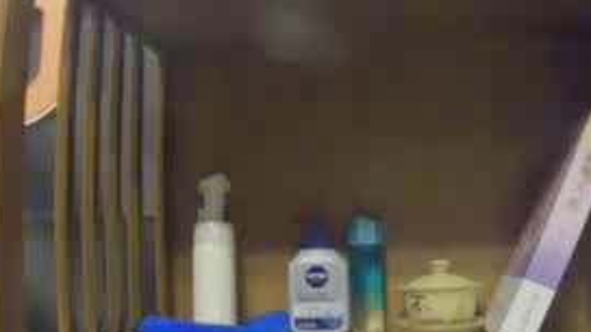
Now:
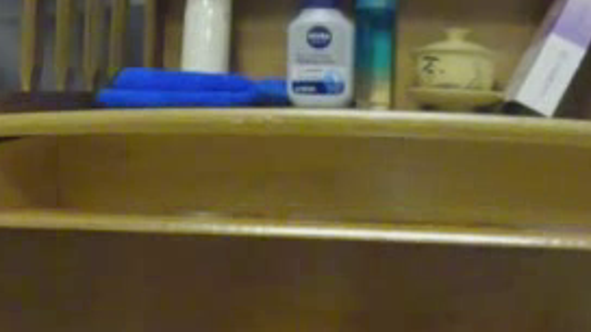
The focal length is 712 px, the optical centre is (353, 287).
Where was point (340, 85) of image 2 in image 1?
[338, 320]
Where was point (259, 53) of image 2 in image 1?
[263, 289]
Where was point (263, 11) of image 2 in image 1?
[264, 246]
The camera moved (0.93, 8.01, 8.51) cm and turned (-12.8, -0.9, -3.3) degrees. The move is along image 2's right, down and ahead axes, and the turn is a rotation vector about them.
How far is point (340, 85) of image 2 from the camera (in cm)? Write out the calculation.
Match in image 1: (338, 320)
Lens distortion: too large to triangulate
Depth by eye ≈ 62.7 cm
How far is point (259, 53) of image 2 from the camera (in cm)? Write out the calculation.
Match in image 1: (263, 289)
Lens distortion: too large to triangulate
Depth by eye ≈ 66.4 cm
